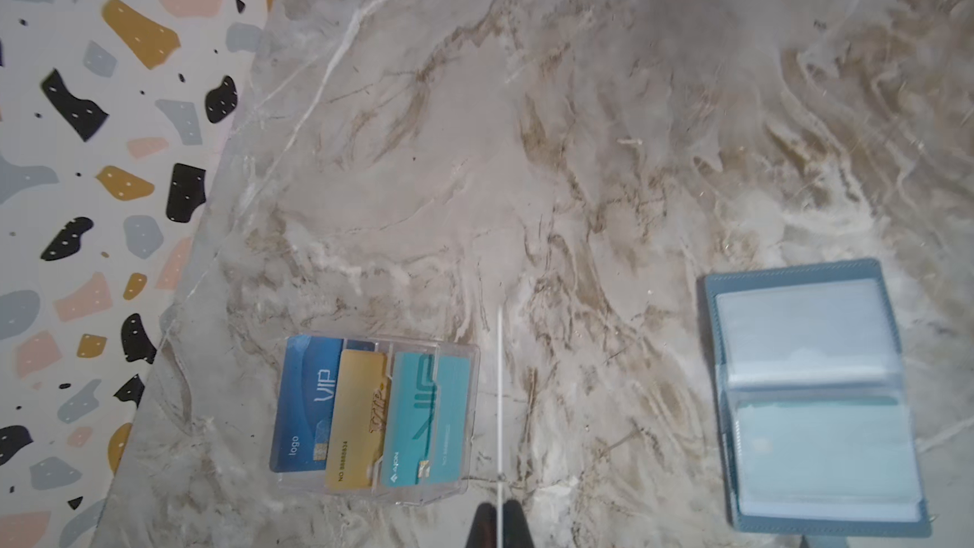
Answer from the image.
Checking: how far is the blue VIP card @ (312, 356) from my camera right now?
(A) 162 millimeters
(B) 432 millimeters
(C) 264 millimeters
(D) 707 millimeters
C
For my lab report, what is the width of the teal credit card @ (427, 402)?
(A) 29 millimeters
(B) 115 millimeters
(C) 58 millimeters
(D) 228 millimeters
C
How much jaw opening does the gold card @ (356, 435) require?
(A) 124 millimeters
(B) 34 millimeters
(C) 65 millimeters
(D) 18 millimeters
B
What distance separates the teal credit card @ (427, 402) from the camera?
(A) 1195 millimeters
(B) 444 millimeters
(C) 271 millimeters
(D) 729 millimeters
C
